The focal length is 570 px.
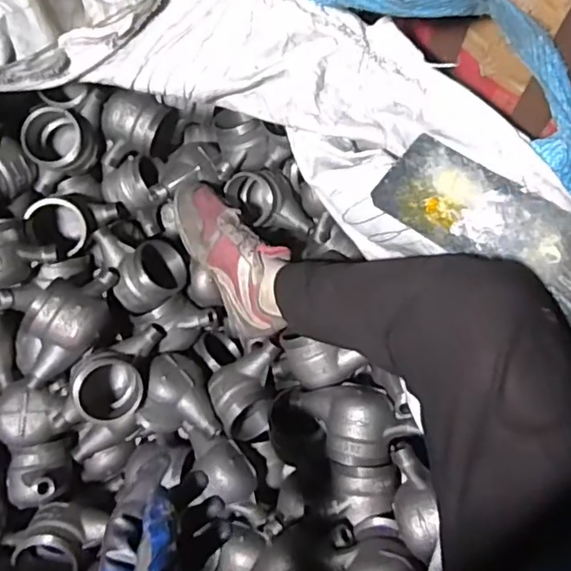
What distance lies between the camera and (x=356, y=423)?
2.178ft

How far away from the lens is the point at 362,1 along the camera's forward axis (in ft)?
1.489

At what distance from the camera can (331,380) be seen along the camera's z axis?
71.3cm

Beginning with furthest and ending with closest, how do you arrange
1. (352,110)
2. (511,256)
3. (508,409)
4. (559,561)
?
(352,110) > (511,256) > (508,409) > (559,561)

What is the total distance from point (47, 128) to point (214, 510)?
21.98 inches

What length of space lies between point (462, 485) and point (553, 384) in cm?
10.9

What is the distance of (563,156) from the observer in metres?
0.524

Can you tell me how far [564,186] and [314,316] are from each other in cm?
29.8

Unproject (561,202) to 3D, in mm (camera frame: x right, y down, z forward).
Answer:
(277, -84, 550)

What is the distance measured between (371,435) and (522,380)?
0.859 feet

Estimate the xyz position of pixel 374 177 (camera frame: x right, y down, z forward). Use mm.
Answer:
(93, -113, 582)

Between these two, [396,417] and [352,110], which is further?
[396,417]

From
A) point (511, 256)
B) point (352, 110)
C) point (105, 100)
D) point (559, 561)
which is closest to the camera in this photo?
point (559, 561)

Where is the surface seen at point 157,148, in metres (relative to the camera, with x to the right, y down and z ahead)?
(-0.188, -0.205, 0.844)

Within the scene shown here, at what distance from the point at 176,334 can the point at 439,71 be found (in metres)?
0.488

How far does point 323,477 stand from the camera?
28.04 inches

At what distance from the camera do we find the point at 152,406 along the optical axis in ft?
2.414

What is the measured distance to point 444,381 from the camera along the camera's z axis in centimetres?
46.7

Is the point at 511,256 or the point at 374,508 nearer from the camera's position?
the point at 511,256

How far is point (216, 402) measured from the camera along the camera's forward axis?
2.492ft

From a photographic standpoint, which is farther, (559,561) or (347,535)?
(347,535)

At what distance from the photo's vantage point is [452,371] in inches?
17.96

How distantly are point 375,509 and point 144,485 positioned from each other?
0.305 meters
